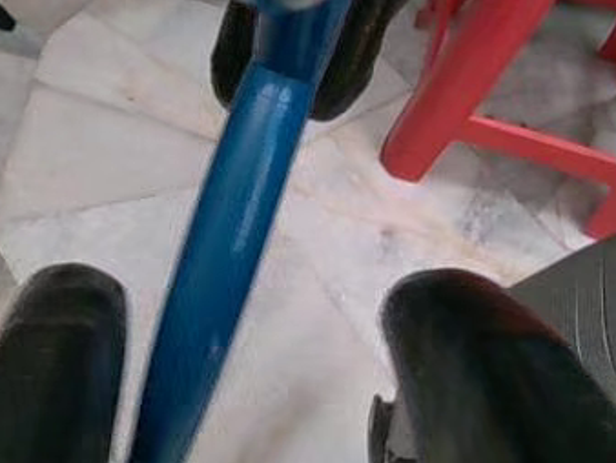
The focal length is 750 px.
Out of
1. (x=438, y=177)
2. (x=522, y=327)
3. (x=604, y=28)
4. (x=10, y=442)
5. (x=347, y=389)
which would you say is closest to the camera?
(x=10, y=442)

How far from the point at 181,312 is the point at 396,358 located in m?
0.033

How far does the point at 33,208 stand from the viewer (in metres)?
0.862

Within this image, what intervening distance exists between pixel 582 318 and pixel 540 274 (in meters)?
0.042

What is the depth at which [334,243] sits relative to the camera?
37.14 inches

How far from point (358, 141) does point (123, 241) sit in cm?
36.3

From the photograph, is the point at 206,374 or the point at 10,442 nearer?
the point at 10,442

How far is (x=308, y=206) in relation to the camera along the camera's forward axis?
3.164 feet

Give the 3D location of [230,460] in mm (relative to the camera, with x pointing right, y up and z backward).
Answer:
(-81, -239, -756)

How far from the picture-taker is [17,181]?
876mm

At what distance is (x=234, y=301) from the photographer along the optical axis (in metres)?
0.092

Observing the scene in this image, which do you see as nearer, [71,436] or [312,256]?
[71,436]

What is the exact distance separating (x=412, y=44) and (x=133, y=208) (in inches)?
20.52

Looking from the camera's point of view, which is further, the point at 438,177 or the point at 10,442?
the point at 438,177

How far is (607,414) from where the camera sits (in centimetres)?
7.1

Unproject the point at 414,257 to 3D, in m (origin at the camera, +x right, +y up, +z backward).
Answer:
(0.132, -0.034, -0.959)

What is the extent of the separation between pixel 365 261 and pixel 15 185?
0.446 meters

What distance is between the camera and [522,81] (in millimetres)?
1157

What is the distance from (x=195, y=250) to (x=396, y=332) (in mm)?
33

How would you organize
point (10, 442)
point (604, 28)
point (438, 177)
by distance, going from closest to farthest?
point (10, 442), point (438, 177), point (604, 28)

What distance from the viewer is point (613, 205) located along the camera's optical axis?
38.23 inches

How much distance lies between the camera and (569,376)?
75 mm

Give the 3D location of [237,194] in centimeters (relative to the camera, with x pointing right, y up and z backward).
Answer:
(-0.9, 0.5, -9.1)
